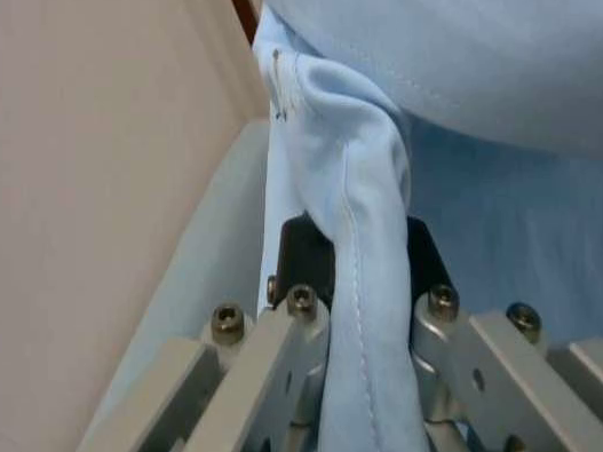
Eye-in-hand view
Question: At what distance from the camera does the surface at <158, 111> appear? A rough figure will do. Write numbers in words.
Answer: Twenty-nine inches

Question: which of the surface at <204, 15> and the surface at <31, 10> does the camera see from farther away
Answer: The surface at <204, 15>

Question: Camera distance of the surface at <128, 20>? A rough figure will do. Write numbers in words.
Answer: Twenty-eight inches

Question: Estimate the distance between the camera and the surface at <174, 229>. A rough figure will do. Write numbers in words.
Answer: Twenty-nine inches

Question: Quick one: depth of the surface at <182, 228>? A rough figure will do. Write numbers in words.
Answer: Thirty inches

Question: How far from the surface at <158, 111> is the surface at <128, 20>? A rough figure will do. Write numbers in words.
Answer: Five inches

Question: How far is the surface at <88, 412> from me, looking through this camera? A rough figure will do. Write numbers in words.
Answer: Twenty-one inches

